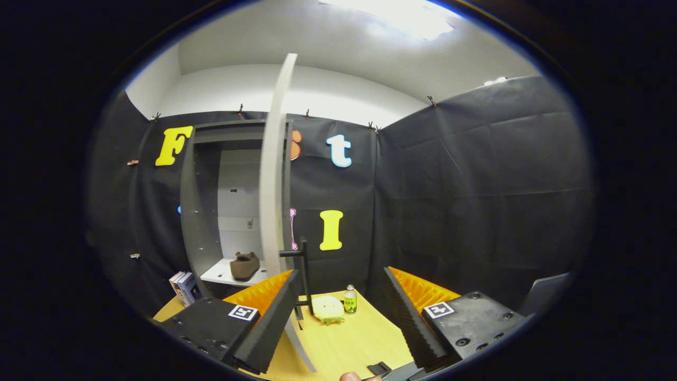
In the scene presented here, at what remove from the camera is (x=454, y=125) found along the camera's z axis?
0.619m

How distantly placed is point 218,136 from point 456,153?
937 millimetres

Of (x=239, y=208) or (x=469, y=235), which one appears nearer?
(x=469, y=235)

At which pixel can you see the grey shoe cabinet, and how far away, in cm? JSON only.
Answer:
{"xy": [204, 211], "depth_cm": 52.5}

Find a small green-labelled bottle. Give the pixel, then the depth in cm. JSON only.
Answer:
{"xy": [350, 300], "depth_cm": 58.4}

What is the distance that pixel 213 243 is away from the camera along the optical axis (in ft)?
1.898

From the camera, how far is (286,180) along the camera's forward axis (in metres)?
0.451

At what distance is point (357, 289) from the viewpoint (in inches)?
41.24

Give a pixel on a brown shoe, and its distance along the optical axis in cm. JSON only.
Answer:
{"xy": [244, 264], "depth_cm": 49.8}

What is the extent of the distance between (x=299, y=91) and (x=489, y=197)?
136.1 cm

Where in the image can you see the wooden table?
[349, 344]

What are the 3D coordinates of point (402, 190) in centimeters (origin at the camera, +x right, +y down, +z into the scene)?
(33.4, -4.6, 93.6)

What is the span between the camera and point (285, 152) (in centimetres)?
44.5

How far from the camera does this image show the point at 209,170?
0.555 metres

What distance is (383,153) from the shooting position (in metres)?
1.103

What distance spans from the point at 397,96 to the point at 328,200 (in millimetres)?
1372

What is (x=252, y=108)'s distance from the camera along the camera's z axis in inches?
34.83

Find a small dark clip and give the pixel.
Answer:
(379, 368)

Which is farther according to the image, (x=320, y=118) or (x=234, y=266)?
(x=320, y=118)

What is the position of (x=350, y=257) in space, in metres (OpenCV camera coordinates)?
(0.048, 0.441, 1.041)

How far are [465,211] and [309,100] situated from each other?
48.17 inches

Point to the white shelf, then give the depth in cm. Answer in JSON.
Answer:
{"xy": [219, 275], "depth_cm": 45.4}
